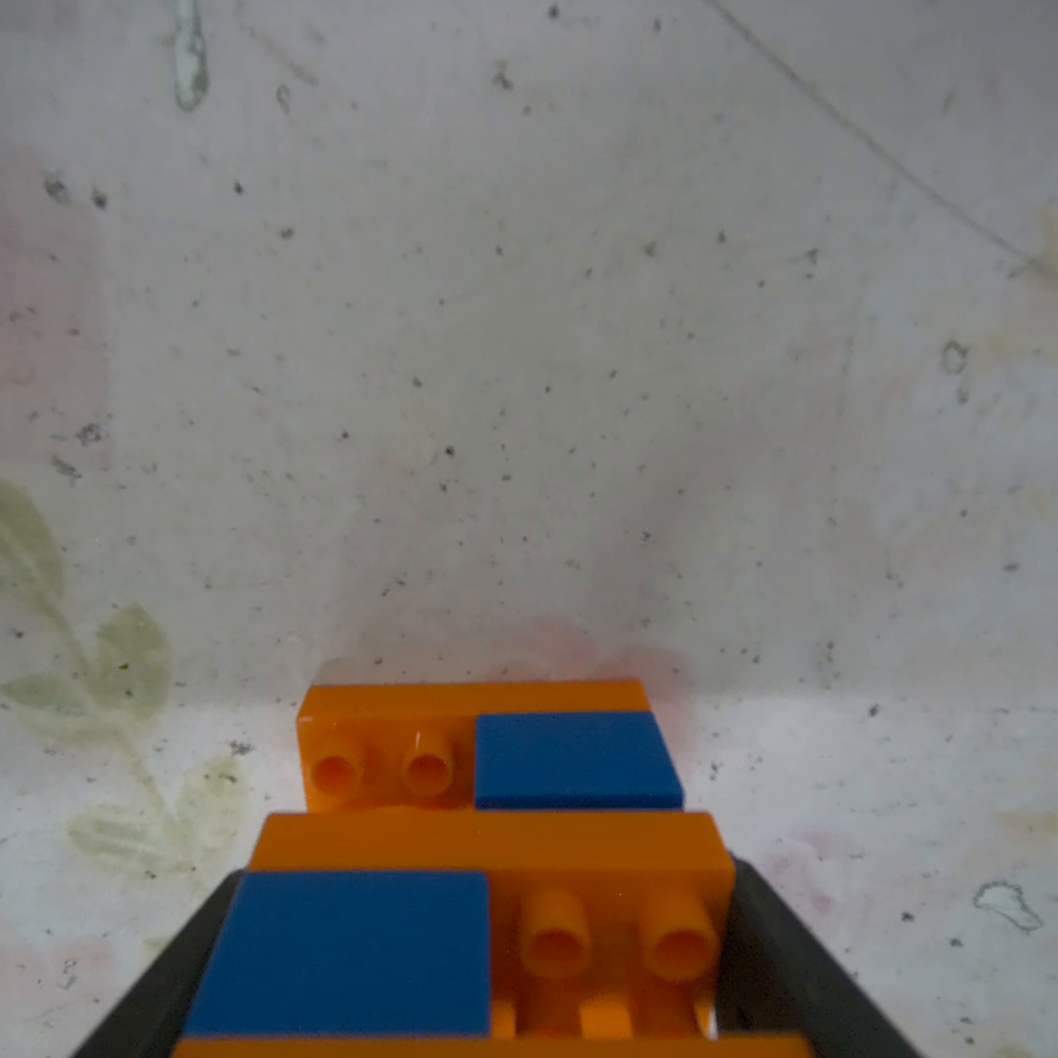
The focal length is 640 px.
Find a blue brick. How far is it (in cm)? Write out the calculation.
Location: (346, 951)
Endpoints: (211, 955), (488, 953)
Apparent size = √((488 - 211)² + (955 - 953)²) = 277 px
True size ≈ 3.1 cm
Depth = focal length × true size / apparent size = 640 × 3.1 / 277 = 7.2 cm
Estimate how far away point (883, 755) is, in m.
0.13
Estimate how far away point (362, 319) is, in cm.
10.2
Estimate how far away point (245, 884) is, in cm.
8.1
